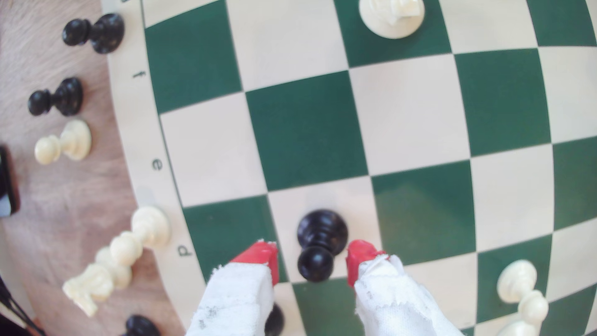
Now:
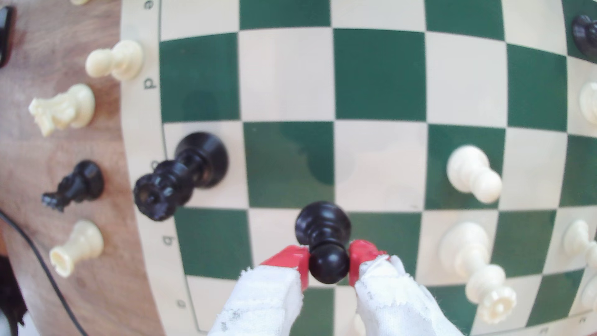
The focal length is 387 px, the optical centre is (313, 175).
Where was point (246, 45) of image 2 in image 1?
[276, 208]
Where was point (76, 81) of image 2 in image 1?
[100, 243]
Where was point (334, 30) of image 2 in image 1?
[369, 178]
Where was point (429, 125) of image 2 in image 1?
[478, 253]
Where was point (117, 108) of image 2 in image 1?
[154, 272]
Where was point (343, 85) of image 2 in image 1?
[388, 235]
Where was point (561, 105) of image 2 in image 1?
out of view
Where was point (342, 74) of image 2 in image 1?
[385, 224]
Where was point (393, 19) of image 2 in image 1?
[432, 152]
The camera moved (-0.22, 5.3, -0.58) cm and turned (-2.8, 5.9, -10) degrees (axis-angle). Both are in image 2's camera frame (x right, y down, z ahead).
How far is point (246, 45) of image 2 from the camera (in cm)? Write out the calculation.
Same point in image 1: (276, 208)
Lens distortion: too large to triangulate
Depth ~ 14.3 cm
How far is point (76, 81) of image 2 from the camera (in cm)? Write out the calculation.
Same point in image 1: (100, 243)
Lens distortion: too large to triangulate
Depth ~ 15.1 cm
